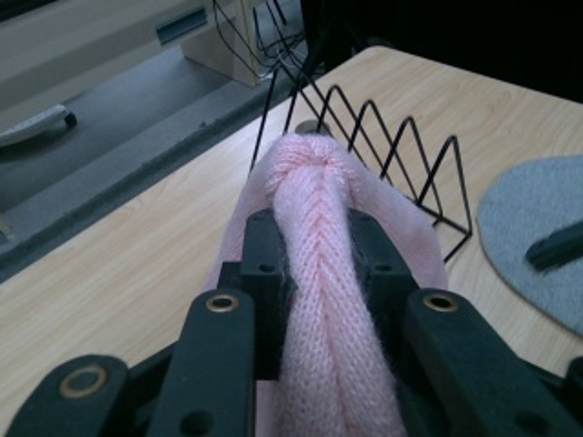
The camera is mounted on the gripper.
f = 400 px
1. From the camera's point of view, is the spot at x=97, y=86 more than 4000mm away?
no
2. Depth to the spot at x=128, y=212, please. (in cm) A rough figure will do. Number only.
48
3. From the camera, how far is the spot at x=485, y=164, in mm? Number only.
474
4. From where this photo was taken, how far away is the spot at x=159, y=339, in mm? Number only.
360
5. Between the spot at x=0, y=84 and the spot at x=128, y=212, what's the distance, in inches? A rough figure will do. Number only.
38
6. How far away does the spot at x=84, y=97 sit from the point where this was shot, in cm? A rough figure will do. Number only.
184
